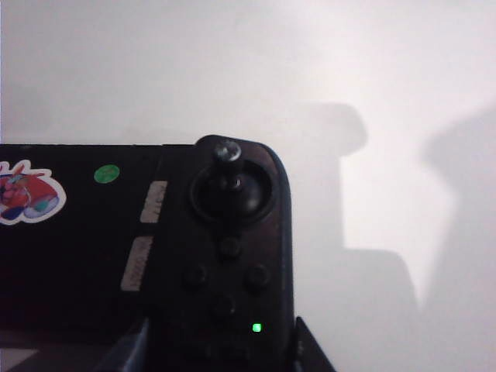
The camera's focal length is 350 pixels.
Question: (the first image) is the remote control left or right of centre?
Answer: left

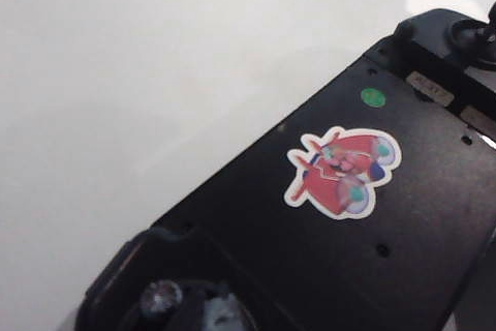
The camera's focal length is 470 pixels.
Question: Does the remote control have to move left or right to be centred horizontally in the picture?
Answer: left

